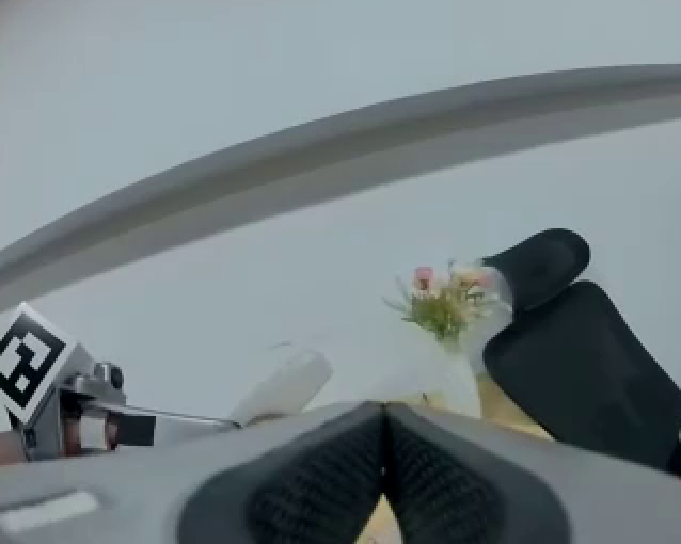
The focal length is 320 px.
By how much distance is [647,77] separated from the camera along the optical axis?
0.72 m

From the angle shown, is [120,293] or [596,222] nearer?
[596,222]

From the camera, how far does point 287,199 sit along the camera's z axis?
88.6 centimetres

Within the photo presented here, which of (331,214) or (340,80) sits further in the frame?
(331,214)

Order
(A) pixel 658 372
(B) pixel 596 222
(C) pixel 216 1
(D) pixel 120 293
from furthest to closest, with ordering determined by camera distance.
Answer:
(D) pixel 120 293 > (B) pixel 596 222 > (C) pixel 216 1 > (A) pixel 658 372

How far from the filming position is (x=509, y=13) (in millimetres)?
660

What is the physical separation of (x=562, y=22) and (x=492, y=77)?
1.172 ft

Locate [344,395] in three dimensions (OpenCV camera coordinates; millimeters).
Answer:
(7, 347, 885)

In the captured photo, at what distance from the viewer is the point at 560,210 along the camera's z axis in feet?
2.70

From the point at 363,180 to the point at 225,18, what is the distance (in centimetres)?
60.7

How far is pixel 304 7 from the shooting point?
0.70 meters

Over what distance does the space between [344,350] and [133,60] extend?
1.02 meters

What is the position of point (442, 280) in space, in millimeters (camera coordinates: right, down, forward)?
(184, 17, 561)

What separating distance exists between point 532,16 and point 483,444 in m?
1.09

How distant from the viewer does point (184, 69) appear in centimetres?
73.4

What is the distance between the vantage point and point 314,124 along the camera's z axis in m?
0.74

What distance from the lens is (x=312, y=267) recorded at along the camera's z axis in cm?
88.5

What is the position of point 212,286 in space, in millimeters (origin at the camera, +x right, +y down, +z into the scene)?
(-367, 46, 912)

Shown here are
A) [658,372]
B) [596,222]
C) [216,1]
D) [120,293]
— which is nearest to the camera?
[658,372]

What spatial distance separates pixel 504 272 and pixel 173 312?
91.8 centimetres

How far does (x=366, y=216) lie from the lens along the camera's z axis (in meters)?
0.87

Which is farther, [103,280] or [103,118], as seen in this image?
[103,280]

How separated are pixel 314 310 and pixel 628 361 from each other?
2.885 ft
